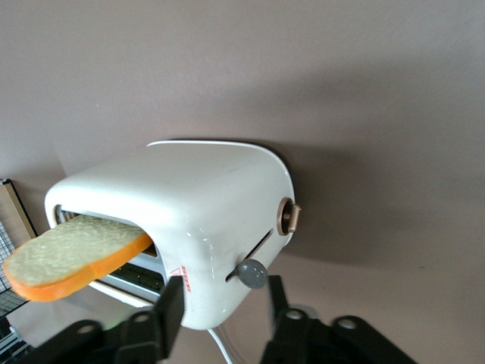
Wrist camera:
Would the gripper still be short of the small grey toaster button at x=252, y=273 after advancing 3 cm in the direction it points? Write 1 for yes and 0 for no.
1

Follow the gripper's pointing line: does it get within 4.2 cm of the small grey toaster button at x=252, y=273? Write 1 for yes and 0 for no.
1

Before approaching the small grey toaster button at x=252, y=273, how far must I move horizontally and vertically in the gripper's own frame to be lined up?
right 1.4 cm, down 2.1 cm

